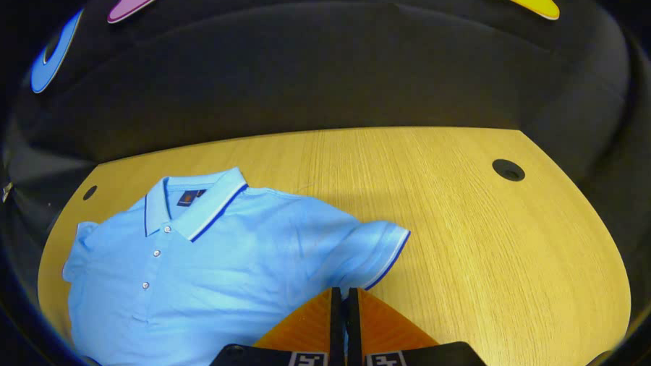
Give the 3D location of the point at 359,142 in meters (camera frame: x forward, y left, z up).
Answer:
(0.360, -0.053, 0.074)

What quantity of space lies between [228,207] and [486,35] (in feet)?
1.457

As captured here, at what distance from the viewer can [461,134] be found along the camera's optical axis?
1.162ft

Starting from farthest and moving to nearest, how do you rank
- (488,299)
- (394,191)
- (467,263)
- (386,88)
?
(386,88), (394,191), (467,263), (488,299)

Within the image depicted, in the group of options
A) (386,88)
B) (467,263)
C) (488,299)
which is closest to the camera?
(488,299)

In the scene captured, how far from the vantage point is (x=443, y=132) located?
0.362 m

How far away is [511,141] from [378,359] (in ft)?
1.490

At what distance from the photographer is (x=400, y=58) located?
261 mm

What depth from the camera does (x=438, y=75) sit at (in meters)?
0.279

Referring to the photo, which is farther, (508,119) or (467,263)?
(508,119)

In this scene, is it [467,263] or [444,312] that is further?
[467,263]

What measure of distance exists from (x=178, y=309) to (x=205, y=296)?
0.037 m

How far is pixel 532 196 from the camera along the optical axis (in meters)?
0.223

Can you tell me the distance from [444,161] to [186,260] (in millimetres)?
360

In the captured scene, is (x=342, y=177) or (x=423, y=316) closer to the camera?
(x=423, y=316)

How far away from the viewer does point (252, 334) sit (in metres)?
0.144

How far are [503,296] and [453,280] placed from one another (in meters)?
0.057

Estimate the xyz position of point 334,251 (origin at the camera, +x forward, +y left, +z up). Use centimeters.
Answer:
(19.9, -0.8, -6.9)

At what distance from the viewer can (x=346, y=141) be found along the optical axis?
36.6cm

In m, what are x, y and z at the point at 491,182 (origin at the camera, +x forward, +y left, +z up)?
(0.256, -0.224, 0.002)

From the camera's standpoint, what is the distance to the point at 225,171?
0.325 meters

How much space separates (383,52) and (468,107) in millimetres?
192

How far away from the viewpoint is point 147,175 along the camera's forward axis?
13.71 inches
